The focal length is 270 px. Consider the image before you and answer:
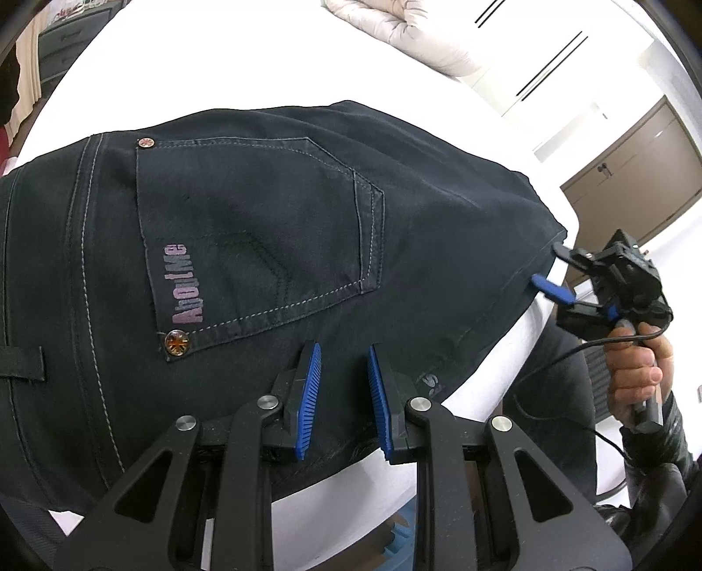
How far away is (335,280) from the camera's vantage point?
14.2cm

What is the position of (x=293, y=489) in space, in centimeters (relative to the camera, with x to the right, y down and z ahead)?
(-2.1, 8.3, 8.8)

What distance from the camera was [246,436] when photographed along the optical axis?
6.1cm

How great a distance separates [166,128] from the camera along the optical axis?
12.7 cm

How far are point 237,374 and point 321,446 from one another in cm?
4.7

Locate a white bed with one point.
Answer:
(227, 65)

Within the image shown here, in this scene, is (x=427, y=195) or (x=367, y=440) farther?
(x=427, y=195)

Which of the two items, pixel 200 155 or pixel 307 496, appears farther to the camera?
pixel 200 155

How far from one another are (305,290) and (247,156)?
3.61 inches

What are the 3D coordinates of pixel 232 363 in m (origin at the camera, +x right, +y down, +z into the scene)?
(-0.047, 0.031, 0.104)

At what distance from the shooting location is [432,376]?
140mm

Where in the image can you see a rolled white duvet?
(408, 31)

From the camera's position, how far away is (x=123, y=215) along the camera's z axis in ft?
0.32

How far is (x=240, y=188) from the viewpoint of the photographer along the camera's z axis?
131 millimetres

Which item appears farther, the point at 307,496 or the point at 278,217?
the point at 278,217

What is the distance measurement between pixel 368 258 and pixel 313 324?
53 millimetres

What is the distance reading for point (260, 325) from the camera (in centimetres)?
11.6

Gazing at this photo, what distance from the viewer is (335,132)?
19.2 centimetres

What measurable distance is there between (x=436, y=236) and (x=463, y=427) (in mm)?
147
